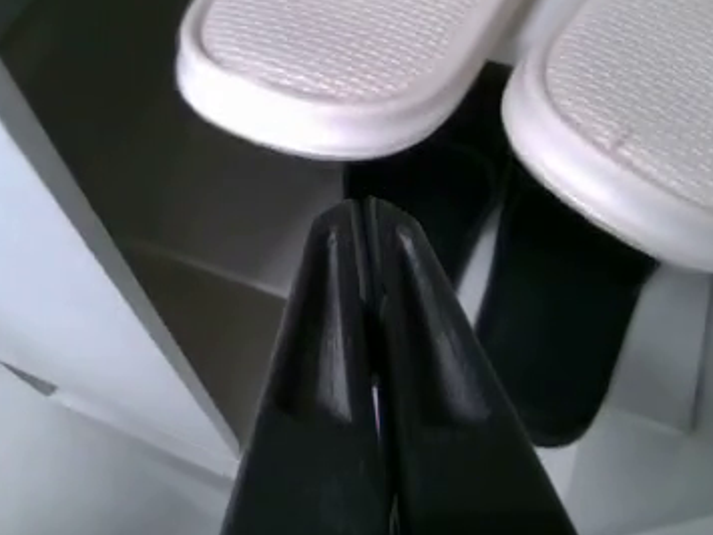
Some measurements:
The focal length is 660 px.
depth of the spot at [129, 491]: 27.4 inches
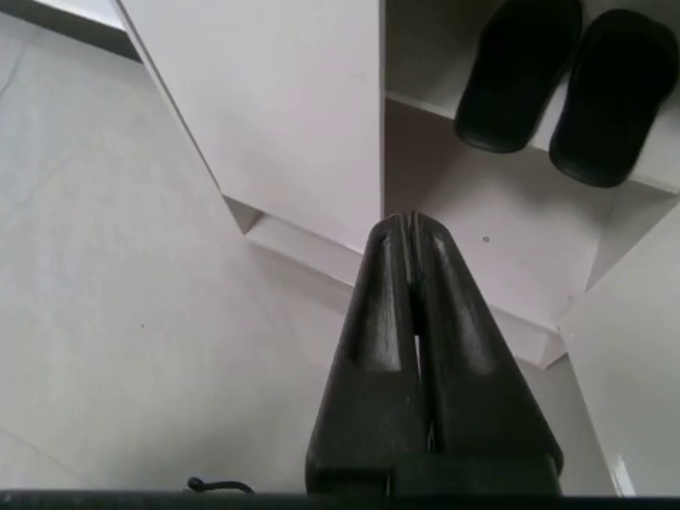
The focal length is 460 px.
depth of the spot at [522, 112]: 17.4 inches
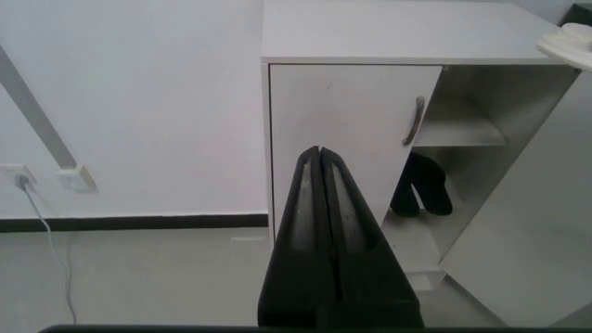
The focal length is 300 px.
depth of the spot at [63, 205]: 39.9 inches
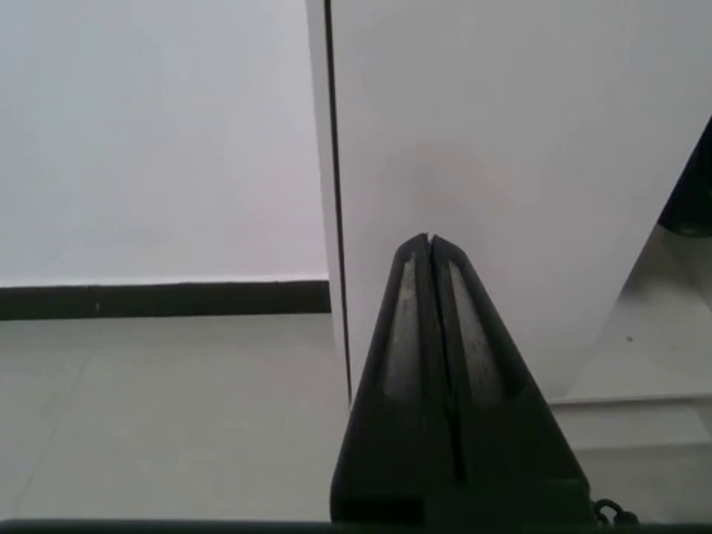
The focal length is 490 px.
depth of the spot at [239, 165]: 25.8 inches
